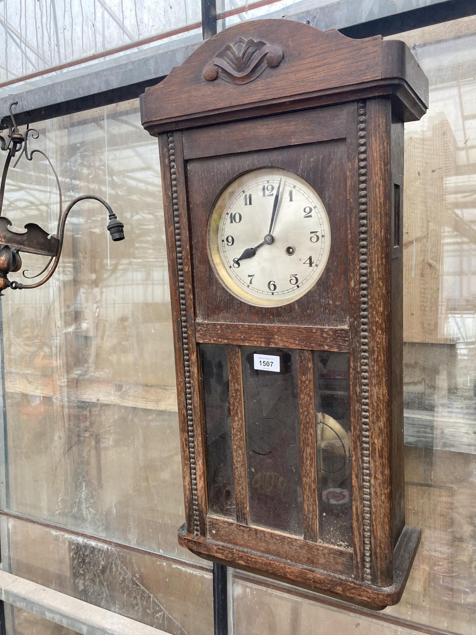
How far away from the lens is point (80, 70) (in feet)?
4.75

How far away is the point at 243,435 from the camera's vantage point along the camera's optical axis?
886 mm

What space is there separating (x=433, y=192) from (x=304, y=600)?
1.02 m

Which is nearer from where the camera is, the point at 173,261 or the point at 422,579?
the point at 173,261

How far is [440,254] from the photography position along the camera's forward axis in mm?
1033

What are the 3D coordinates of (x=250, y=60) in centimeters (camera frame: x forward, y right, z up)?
(77, 2, 39)

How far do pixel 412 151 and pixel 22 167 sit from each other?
1201 mm

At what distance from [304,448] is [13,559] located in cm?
145

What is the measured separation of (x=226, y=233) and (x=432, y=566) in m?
0.87

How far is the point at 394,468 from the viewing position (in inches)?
32.4

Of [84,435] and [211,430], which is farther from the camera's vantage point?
[84,435]

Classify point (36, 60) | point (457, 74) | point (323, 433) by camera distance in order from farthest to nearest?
point (36, 60)
point (457, 74)
point (323, 433)

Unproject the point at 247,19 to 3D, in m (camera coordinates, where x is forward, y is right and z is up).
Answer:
(1.20, 0.02, 0.71)

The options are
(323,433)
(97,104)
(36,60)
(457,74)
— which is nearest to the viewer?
(323,433)

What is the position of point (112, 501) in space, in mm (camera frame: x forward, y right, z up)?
(1544, -389, -570)

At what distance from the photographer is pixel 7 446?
172 cm

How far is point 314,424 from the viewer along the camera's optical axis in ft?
2.68

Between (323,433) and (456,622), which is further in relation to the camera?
(456,622)

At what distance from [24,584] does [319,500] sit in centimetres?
131

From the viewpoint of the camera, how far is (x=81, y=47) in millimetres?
1441

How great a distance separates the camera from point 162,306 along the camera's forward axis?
1.39 meters

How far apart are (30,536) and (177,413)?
0.78 m

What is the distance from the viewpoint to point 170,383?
141 cm
